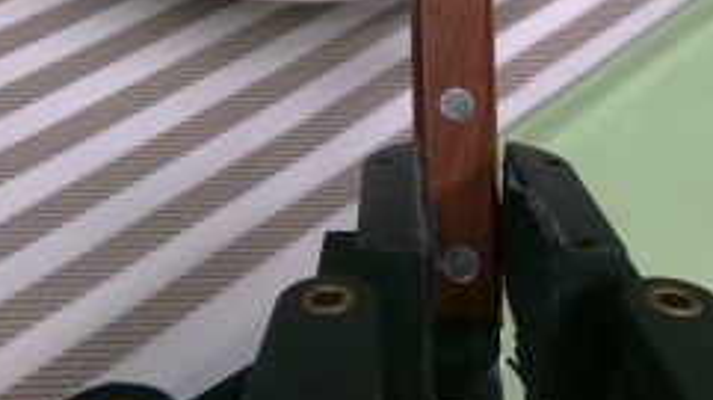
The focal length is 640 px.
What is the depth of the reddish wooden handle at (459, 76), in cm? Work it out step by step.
Physical span ≈ 1.2 cm
Edge pixels: (416, 78), (493, 75)
Span in pixels = √((493 - 416)² + (78 - 75)²) = 77 px
Depth = focal length × physical span / span in pixels = 640 × 1.2 / 77 = 10.0 cm
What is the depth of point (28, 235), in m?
0.186
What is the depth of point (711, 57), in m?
0.248
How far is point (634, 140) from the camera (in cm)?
22.4
